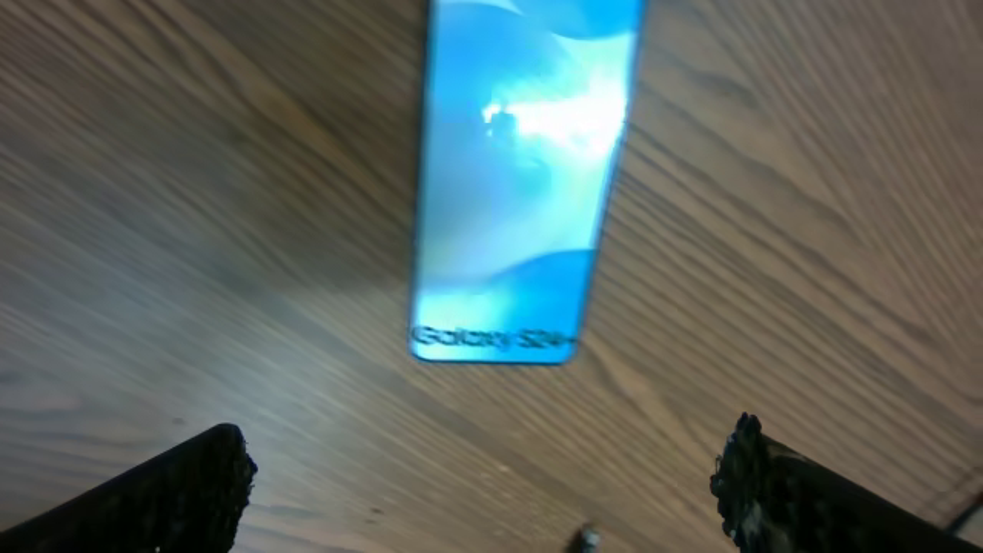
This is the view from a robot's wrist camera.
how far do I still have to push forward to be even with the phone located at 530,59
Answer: 12 centimetres
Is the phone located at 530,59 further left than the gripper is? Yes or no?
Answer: no
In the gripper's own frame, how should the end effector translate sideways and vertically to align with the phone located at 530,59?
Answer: 1 centimetre to the right; 6 centimetres up
